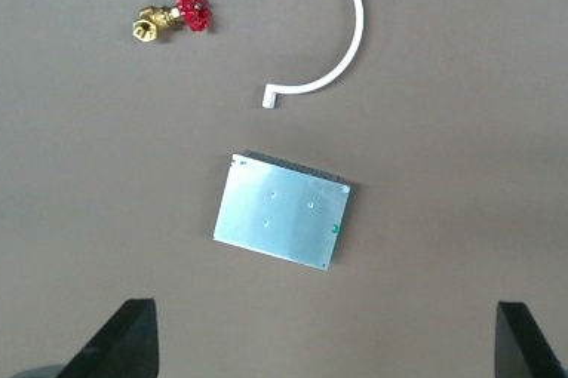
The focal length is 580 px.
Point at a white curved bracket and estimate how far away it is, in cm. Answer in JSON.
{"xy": [273, 91], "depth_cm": 61.7}
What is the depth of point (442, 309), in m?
0.666
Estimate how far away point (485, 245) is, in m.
0.655
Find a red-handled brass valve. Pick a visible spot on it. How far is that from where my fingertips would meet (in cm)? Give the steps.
Where the fingertips would meet: at (326, 333), depth ~ 16.4 cm
Red-handled brass valve: at (190, 12), depth ~ 58.6 cm
Ahead = object depth - fingertip depth = 58.6 - 16.4 = 42.2 cm
Right of the fingertips ~ -16.5 cm
Down from the fingertips ~ -16.8 cm
Straight-line distance = sqrt(ahead**2 + right**2 + down**2) = sqrt(42.2**2 + (-16.5)**2 + (-16.8)**2) = 48.3 cm
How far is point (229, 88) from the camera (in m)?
0.640
